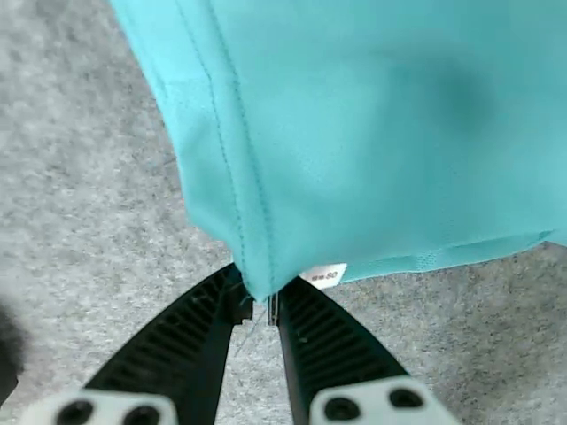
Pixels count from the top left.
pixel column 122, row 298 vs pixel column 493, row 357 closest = pixel column 122, row 298
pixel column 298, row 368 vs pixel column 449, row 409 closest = pixel column 298, row 368
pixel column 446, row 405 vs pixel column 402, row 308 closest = pixel column 402, row 308
